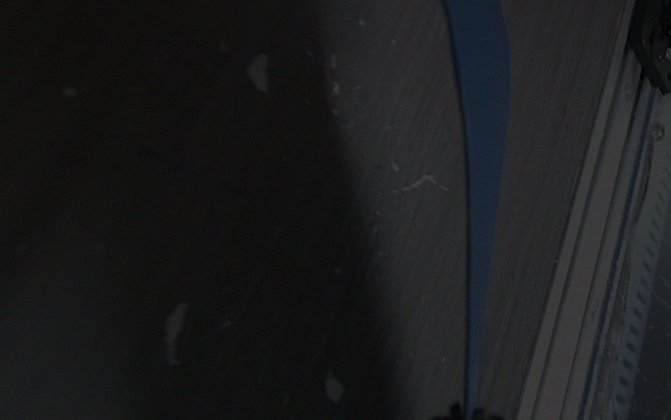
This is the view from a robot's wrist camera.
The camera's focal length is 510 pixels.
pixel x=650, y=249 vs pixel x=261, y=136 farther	pixel x=650, y=249
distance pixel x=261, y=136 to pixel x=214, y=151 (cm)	1.5
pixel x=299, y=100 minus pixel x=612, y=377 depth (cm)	-13.1
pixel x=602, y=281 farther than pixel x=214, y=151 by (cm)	13.5
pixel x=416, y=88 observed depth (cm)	20.4
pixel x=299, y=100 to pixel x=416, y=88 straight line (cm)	5.4
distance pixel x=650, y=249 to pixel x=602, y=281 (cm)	7.2
